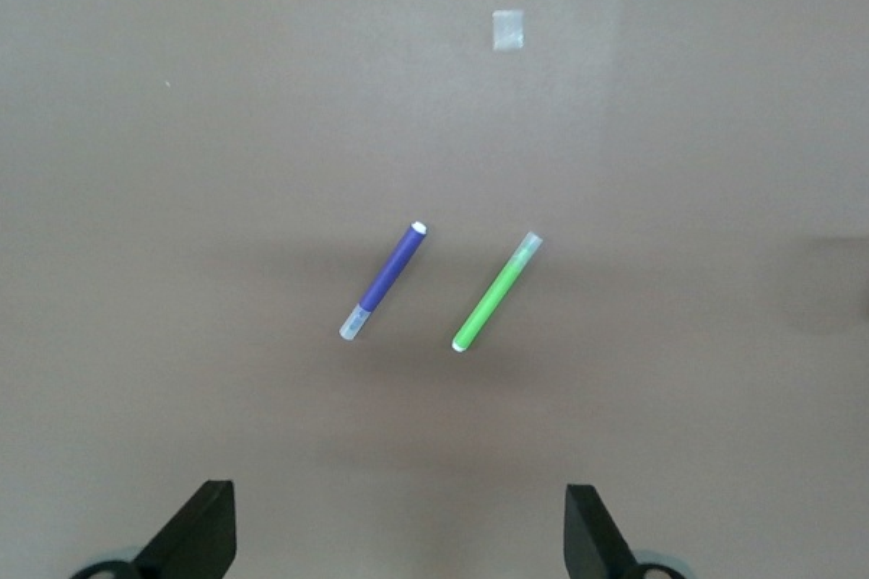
Input: What three-part shift, in the hand's frame, reaches the light green pen at (530, 243)?
Output: right: 9 cm, up: 7 cm and forward: 35 cm
Input: how far forward must the claw go to be level with the purple pen at (412, 238)
Output: about 36 cm
Input: Give the up/down error between the gripper's forward axis and the purple pen at (412, 238), measured in the wrist camera view.
Output: up: 7 cm
